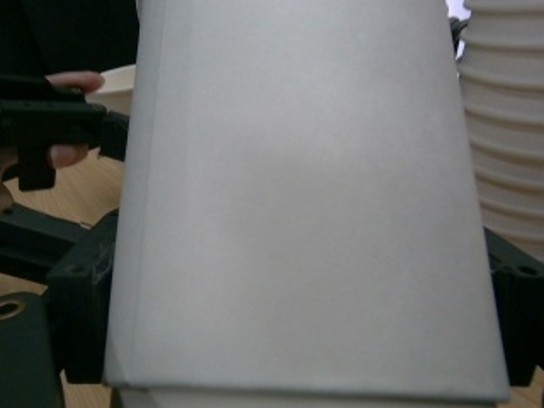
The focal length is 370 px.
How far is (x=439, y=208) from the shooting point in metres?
0.062

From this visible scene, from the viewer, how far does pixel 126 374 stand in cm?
5.4

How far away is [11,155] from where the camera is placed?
166mm

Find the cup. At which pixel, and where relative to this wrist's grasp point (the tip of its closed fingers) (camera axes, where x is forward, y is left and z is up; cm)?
[541, 138], offset (5.0, -11.2, 3.4)

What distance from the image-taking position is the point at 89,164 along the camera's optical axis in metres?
0.426

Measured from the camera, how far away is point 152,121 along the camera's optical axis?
6.4cm

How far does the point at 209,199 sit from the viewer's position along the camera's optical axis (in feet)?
0.190

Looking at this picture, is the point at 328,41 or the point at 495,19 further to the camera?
the point at 495,19

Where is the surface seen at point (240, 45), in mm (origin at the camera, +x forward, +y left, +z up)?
(63, 5, 27)

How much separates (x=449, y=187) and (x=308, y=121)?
26mm

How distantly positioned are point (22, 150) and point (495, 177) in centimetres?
22.4

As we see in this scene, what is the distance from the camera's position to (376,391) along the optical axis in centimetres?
5.3

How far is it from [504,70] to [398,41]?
0.124m

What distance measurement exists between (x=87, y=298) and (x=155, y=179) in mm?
24

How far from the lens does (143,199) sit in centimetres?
6.1

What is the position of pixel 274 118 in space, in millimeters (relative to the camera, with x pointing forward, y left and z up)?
(60, 0, 14)
